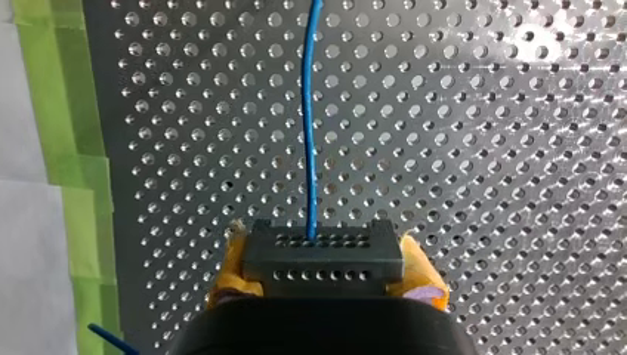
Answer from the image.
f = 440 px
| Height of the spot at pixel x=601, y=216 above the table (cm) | 0.0 |
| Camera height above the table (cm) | 32.4 |
